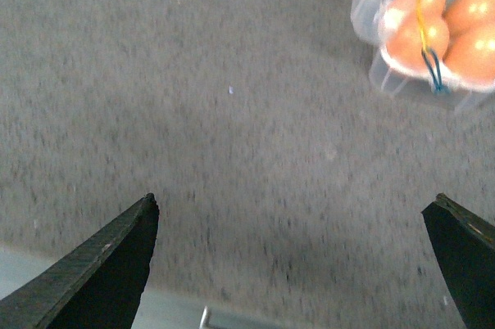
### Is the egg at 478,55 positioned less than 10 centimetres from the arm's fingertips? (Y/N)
N

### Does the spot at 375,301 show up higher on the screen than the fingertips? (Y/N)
N

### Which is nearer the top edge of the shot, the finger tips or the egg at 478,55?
the egg at 478,55

